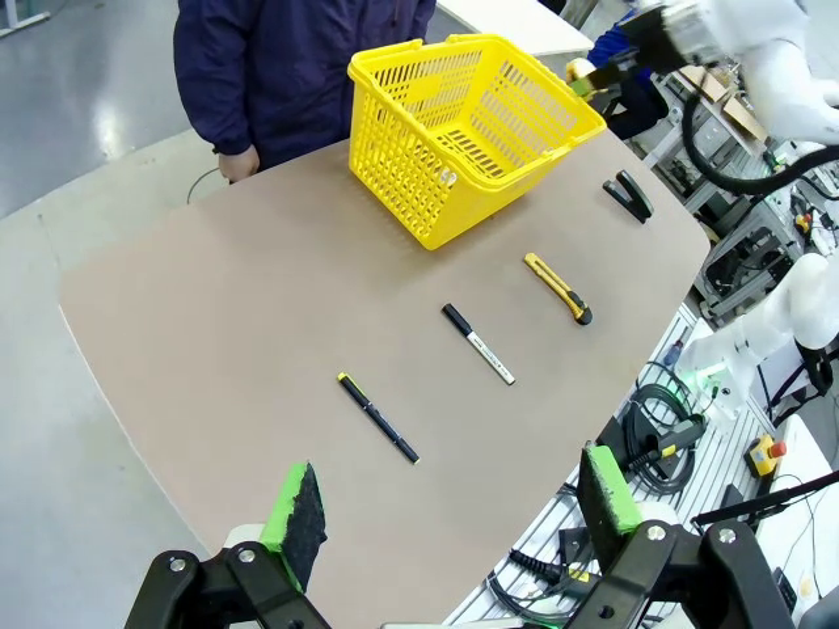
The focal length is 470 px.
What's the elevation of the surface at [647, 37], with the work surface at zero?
around 376 mm
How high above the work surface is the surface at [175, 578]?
around 397 mm
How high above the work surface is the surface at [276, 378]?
around 0 mm
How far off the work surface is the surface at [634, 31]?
around 370 mm
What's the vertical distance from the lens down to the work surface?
around 509 mm
